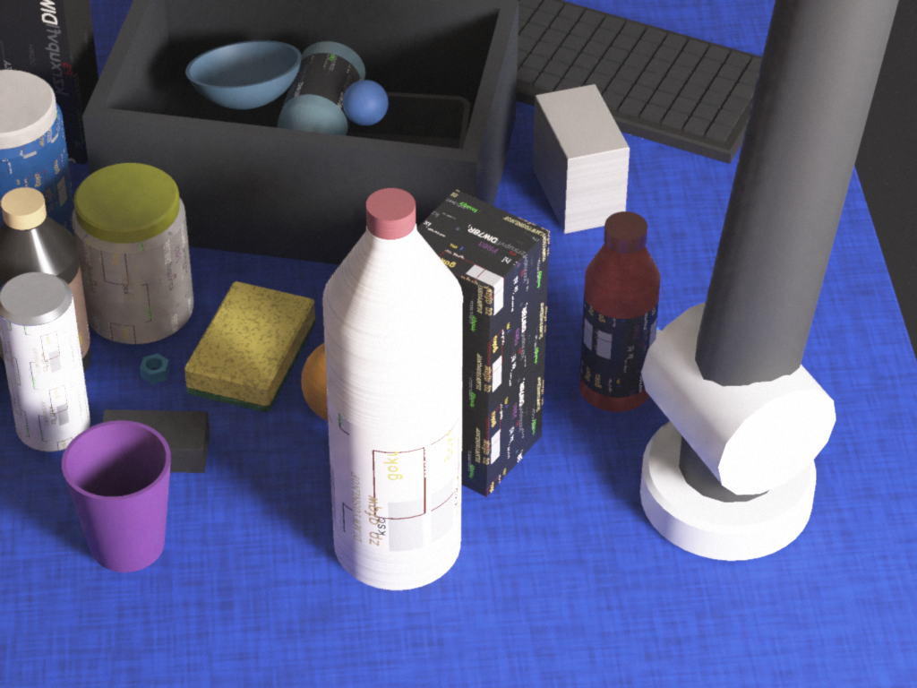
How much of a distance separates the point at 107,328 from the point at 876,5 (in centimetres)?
67.7

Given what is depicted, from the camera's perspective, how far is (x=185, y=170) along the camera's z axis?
1920 millimetres

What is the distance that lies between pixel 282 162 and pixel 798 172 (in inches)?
19.24

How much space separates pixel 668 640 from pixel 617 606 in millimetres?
44

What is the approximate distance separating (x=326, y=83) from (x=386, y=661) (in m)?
0.501

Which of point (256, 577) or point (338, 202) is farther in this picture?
point (338, 202)

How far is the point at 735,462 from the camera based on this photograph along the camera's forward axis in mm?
1676

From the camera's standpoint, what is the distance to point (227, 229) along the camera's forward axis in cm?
195.6

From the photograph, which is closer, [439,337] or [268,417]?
[439,337]

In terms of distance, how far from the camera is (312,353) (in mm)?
1824

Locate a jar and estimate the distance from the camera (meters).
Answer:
(132, 253), 1.826 meters

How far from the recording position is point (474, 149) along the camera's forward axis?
1.875 m

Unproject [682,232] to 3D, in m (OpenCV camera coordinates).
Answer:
(0.176, -0.088, 1.990)

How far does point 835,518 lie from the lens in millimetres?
1776

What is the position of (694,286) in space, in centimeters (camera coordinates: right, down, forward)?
(18.1, -4.4, 194.6)

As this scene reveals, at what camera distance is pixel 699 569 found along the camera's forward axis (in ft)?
5.717

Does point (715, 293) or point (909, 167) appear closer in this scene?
point (715, 293)

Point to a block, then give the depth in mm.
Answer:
(579,157), 1937 mm

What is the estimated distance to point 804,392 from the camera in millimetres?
1662
